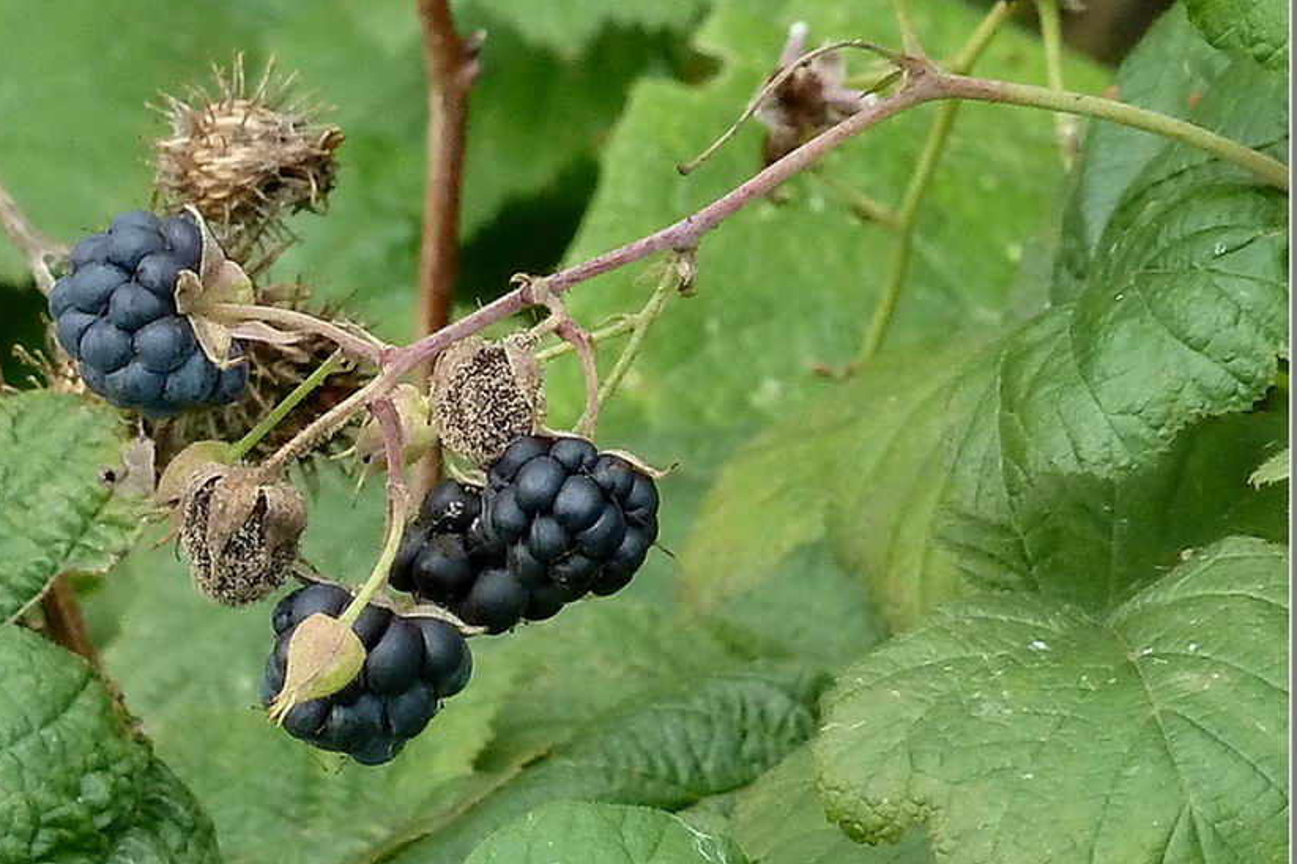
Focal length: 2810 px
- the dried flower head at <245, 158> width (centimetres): 1.7
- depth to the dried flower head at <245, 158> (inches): 10.0
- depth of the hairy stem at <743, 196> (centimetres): 23.0
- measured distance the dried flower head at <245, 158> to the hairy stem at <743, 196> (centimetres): 4.9
